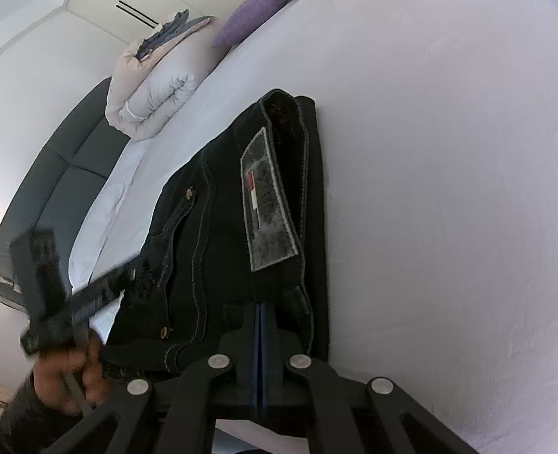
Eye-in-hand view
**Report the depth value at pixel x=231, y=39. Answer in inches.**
41.2 in.

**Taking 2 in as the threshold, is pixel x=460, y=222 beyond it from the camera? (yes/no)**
Yes.

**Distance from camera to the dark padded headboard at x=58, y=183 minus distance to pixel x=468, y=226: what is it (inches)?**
48.4 in.

